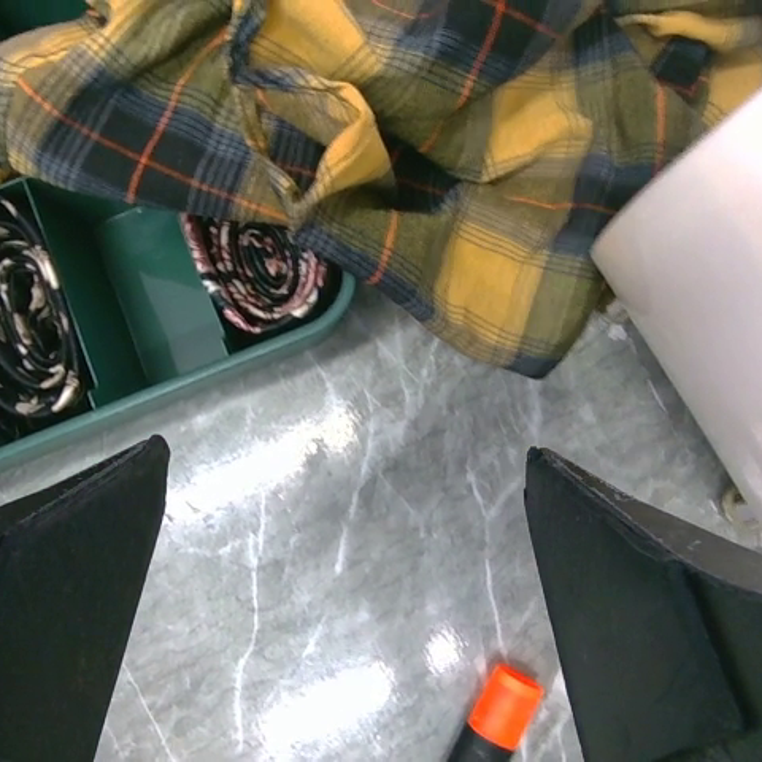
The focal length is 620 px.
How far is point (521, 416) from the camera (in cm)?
33.1
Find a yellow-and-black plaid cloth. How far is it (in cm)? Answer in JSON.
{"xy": [451, 146], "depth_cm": 26.8}
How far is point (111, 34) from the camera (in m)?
0.225
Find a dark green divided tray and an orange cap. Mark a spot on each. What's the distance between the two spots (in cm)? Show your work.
Dark green divided tray: at (154, 337), depth ~ 33.4 cm
Orange cap: at (510, 697), depth ~ 30.4 cm
Gap across the image ~ 25.8 cm
Depth gap = 33.4 - 30.4 = 3.0 cm
Total distance = sqrt(gap across the image**2 + depth gap**2) = sqrt(25.8**2 + 3.0**2) = 26.0 cm
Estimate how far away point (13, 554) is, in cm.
8.5
